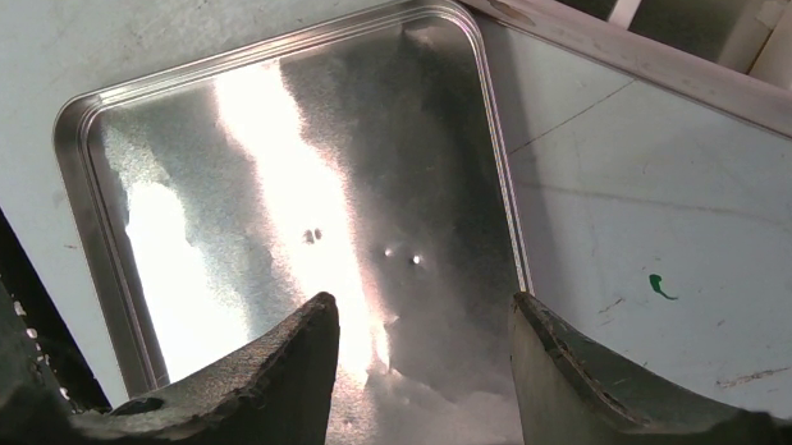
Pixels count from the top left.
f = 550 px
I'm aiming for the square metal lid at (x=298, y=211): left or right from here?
Going by the photo, left.
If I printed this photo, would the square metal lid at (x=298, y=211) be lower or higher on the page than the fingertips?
In the photo, the square metal lid at (x=298, y=211) appears higher than the fingertips.
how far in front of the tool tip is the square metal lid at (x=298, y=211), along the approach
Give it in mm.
Roughly 69 mm ahead of the tips.
